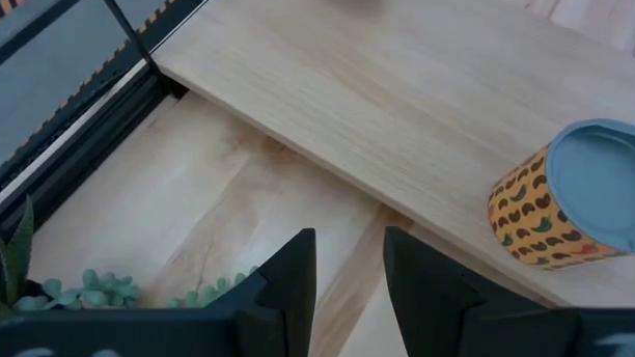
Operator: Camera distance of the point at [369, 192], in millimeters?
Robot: Depth: 213 millimeters.
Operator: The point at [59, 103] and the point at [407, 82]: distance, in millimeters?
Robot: Looks like 1539 millimeters.
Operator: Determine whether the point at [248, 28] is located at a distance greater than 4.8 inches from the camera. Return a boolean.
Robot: true
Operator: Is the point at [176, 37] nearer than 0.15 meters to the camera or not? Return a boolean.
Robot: false
